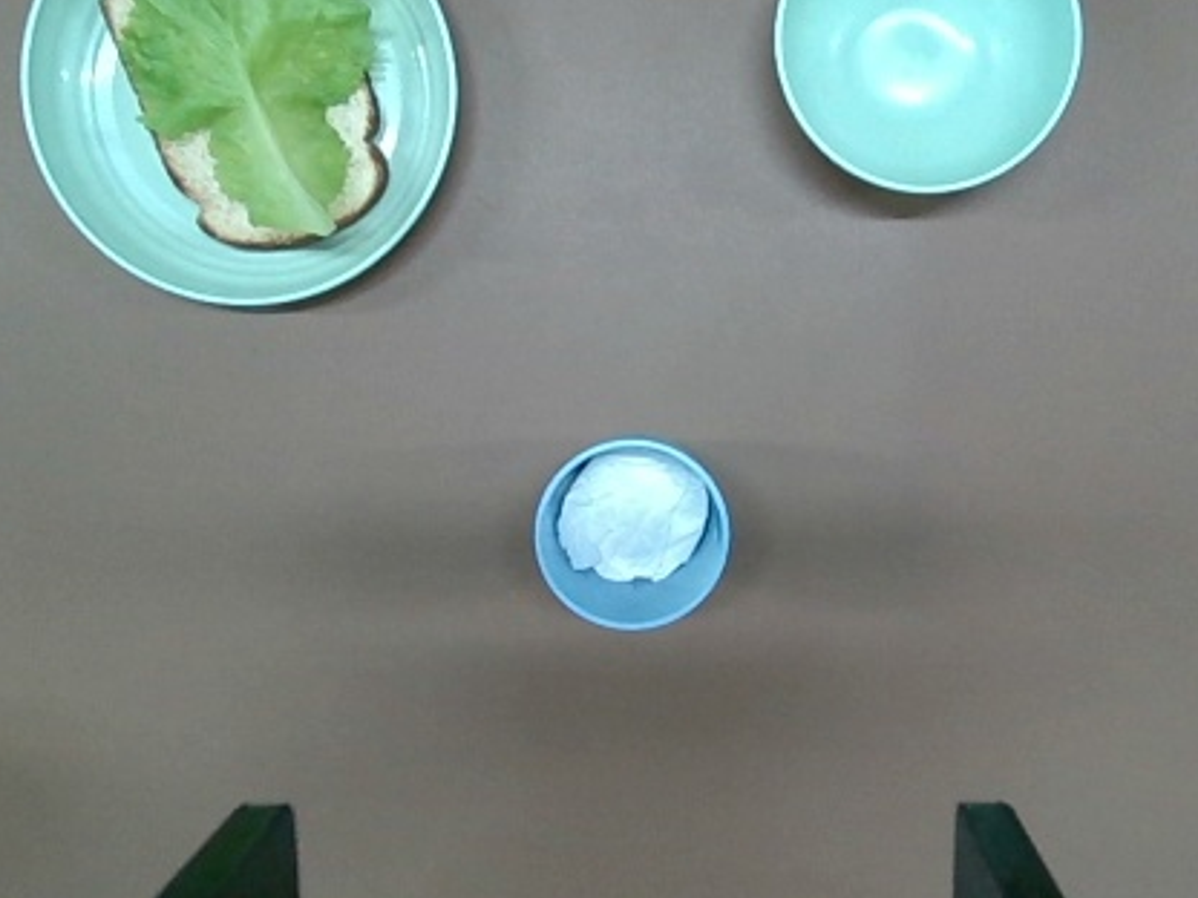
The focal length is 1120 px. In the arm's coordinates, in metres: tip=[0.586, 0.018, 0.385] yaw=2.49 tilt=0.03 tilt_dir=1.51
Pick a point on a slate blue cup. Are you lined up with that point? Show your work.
Slate blue cup: at (632, 533)
Where the gripper would land: (665, 460)
Offset right in the image ≈ -0.016 m
Offset up in the image ≈ -0.034 m
Image right, in the arm's axes = (cos(yaw), sin(yaw)) = (cos(2.49), sin(2.49)) = (-0.795, 0.606)
Image up, in the arm's axes = (-sin(yaw), cos(yaw)) = (-0.606, -0.795)
Move = offset right × image right + offset up × image up = -0.016 × (-0.795, 0.606) + (-0.034) × (-0.606, -0.795) = (0.033, 0.017) m
Goal = tip + move = (0.586, 0.018) + (0.033, 0.017) = (0.619, 0.035) m
Length of the move = √(0.033² + 0.017²) = 0.037 m
Lined up (within 0.02 m)? 0.037 ≥ 0.02, so no
